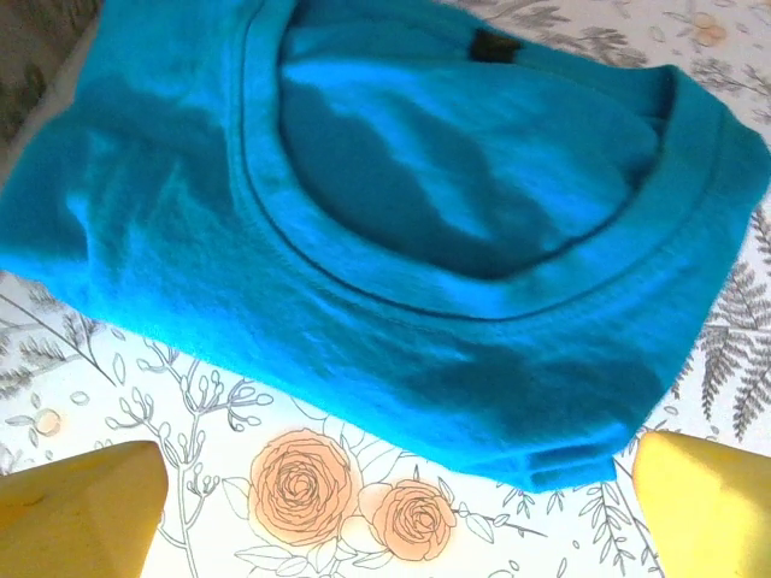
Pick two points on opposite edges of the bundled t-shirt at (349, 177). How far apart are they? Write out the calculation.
Physical size ≈ 23.7 cm
Opposite edges: (84, 66), (701, 326)
Apparent size = √((701 − 84)² + (326 − 66)²) = 670 px
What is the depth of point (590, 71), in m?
0.18
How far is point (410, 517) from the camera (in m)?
0.16
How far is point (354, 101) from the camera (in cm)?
15.2
